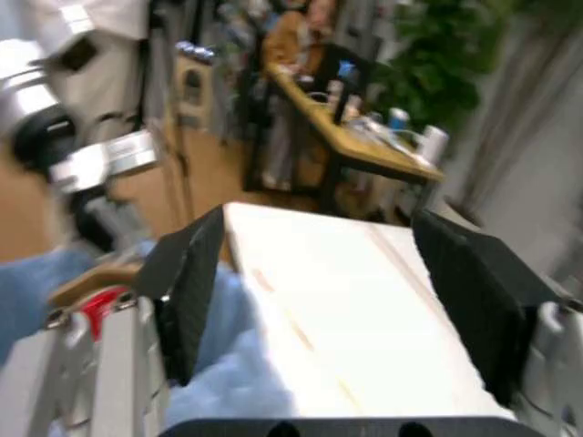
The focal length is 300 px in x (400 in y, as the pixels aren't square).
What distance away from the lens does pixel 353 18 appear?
3284mm

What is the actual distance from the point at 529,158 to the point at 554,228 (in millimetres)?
417

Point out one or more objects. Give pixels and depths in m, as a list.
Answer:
- table (328, 301): 0.522 m

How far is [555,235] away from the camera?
199.3 centimetres

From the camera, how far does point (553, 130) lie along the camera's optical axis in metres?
2.059

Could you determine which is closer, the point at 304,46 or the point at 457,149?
the point at 304,46

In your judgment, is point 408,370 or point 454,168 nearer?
point 408,370

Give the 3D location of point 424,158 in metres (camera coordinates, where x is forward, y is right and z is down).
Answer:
(1.668, 0.772, -0.264)

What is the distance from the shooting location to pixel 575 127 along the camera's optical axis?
195.4cm

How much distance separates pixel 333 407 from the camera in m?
0.385

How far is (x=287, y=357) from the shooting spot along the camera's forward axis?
0.412 metres

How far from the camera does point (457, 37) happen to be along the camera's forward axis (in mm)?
2316

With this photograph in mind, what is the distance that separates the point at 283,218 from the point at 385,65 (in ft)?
7.916

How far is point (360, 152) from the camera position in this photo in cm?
134.5

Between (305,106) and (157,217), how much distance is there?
970mm

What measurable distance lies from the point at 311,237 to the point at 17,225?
1452mm

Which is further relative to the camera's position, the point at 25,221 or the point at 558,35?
the point at 558,35

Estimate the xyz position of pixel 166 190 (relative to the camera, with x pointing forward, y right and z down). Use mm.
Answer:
(1908, -786, -146)
